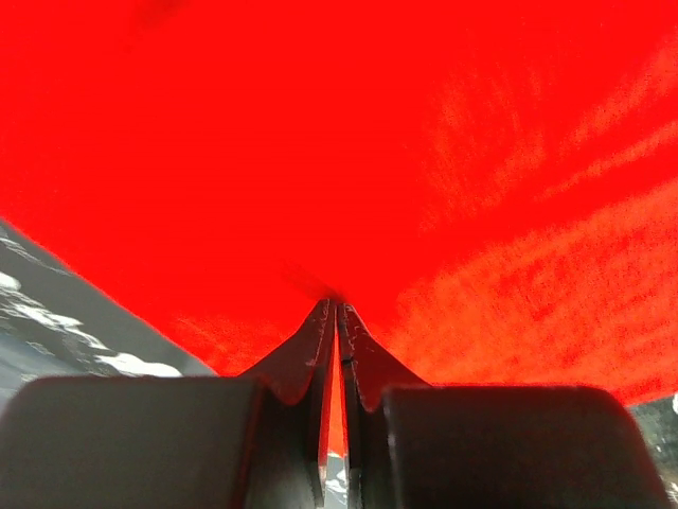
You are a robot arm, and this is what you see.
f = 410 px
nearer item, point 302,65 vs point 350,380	point 350,380
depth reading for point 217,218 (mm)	134
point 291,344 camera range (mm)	101
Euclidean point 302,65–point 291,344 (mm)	69
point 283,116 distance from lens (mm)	111
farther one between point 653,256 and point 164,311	point 164,311
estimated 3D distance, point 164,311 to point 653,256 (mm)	174
